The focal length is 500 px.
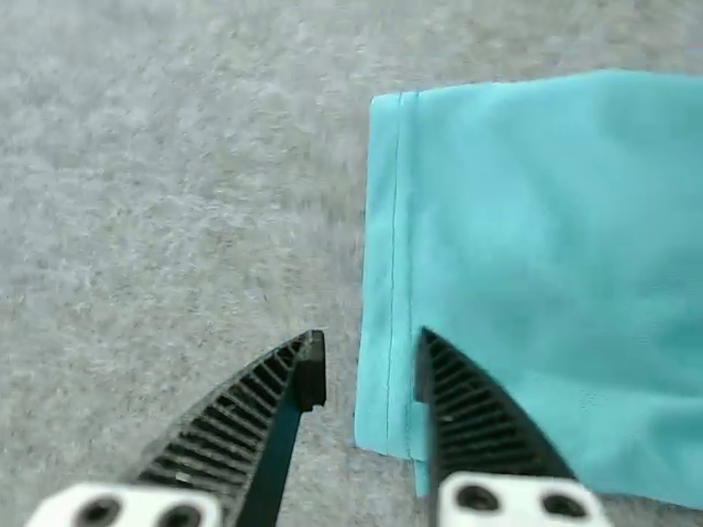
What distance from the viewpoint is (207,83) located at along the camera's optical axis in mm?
237

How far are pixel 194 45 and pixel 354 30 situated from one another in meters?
0.08

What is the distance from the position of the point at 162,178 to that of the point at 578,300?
0.602 ft

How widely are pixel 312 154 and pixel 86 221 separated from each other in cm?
11.6

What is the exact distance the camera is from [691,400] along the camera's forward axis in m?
0.16

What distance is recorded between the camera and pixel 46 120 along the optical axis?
0.847 ft

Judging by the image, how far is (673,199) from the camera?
166mm

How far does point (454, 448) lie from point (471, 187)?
12.3 centimetres

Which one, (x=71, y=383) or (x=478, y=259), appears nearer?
(x=478, y=259)

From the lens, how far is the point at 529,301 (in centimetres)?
17.9

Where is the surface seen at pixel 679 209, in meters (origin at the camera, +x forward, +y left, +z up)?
(0.166, -0.112, 0.016)

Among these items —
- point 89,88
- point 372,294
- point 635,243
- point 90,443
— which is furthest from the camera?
point 89,88

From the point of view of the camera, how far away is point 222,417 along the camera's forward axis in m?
0.10

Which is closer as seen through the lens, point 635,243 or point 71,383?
point 635,243

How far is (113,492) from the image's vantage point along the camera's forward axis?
73 mm

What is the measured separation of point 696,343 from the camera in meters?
0.16

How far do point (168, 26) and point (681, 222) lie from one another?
0.24 metres

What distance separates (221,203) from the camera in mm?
224

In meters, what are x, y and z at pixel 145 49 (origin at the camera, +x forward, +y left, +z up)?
(0.249, 0.096, 0.103)

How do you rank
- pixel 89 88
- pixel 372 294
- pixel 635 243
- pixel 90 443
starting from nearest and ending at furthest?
pixel 635 243
pixel 372 294
pixel 90 443
pixel 89 88

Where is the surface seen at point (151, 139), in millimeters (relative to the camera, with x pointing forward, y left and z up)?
(239, 89, 56)

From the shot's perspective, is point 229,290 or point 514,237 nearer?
point 514,237
